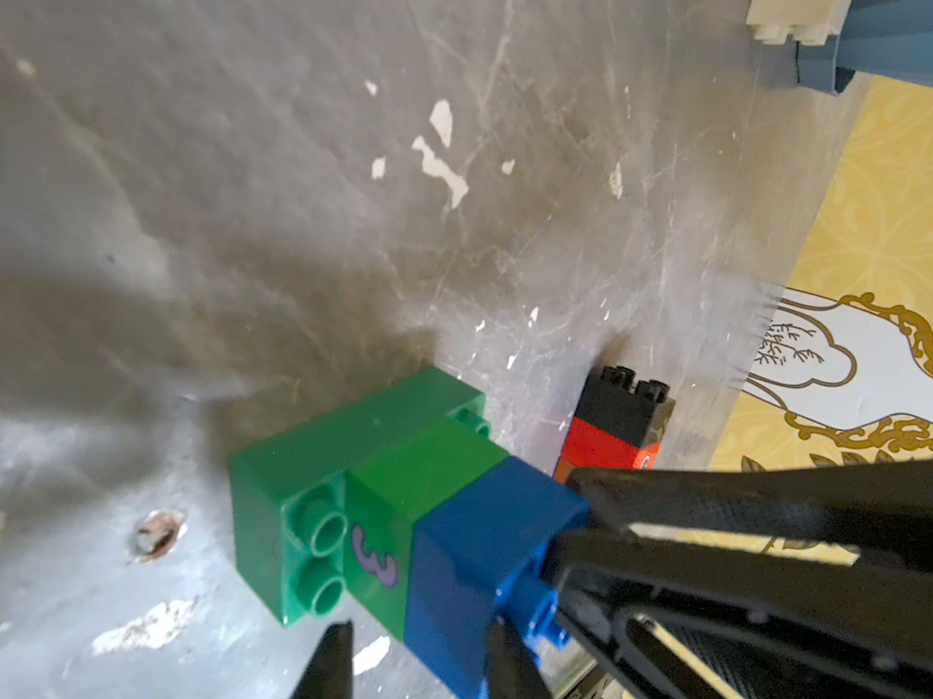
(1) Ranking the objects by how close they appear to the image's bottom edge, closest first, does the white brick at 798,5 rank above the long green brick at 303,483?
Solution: No.
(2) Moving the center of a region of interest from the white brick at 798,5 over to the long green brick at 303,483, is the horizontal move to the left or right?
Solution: Left.
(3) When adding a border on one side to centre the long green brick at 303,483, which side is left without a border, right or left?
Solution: Right.
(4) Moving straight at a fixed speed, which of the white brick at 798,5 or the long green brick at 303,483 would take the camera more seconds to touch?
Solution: The white brick.
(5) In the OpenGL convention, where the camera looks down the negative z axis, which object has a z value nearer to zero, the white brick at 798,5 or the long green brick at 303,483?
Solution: The long green brick.
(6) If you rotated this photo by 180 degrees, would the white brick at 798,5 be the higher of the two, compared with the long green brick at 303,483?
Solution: No.
